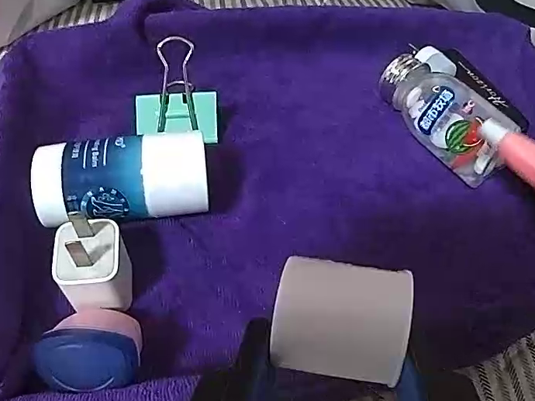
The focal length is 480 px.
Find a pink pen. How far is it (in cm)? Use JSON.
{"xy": [530, 163], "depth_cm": 19.9}
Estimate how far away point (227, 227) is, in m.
0.208
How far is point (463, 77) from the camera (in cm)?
29.4
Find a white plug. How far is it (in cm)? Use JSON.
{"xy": [92, 264], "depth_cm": 15.7}
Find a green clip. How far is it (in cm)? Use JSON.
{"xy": [177, 112], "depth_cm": 22.6}
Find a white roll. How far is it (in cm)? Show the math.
Location: (342, 322)
Endpoints: (274, 309), (409, 330)
Size in the image = √((409 - 274)² + (330 - 309)²) = 137 px
Actual size ≈ 3.1 cm
Distance = focal length × actual size / size in the image = 480 × 3.1 / 137 = 10.9 cm
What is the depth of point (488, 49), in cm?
31.5
